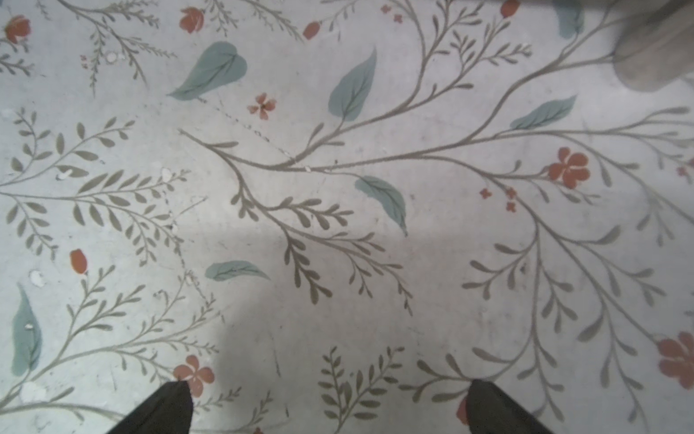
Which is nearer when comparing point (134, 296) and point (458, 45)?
point (134, 296)

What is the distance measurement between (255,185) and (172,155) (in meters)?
0.037

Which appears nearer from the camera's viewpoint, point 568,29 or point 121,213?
point 121,213

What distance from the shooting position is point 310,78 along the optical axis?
129mm

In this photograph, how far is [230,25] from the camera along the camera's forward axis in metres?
0.131

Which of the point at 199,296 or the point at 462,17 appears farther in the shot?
the point at 462,17

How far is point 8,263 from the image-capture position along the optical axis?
4.35 inches

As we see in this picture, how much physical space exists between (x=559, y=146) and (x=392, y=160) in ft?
0.223

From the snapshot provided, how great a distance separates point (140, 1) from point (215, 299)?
129 mm

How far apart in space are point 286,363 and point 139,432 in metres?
0.051

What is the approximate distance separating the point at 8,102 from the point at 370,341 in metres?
0.181

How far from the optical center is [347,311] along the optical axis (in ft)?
0.373

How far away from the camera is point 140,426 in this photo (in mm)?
67

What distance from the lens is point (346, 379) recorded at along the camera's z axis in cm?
11.0

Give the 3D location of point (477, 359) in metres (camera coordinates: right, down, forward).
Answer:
(0.049, 0.050, 0.113)

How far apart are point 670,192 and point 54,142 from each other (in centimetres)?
25.2

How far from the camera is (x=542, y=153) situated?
0.419 feet

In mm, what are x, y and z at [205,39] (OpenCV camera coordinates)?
(-62, -72, 130)

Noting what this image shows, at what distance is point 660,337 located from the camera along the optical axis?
117mm

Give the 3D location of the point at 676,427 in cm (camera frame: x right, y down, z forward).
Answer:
(11.8, 7.1, 11.2)

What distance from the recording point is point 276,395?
4.23 inches
